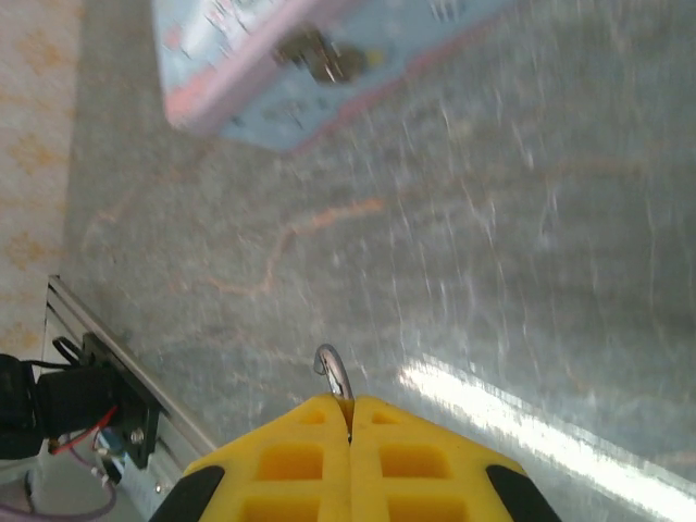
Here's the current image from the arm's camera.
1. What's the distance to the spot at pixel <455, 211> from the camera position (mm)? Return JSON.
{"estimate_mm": 187}
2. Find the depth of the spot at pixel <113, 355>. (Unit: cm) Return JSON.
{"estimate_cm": 46.1}
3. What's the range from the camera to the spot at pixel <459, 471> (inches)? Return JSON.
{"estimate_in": 2.5}
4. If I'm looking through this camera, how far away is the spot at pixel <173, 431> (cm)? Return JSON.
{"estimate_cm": 36.8}
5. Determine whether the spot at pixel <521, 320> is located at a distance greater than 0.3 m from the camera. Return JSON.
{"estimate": false}
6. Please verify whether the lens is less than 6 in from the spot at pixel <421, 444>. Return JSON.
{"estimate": true}
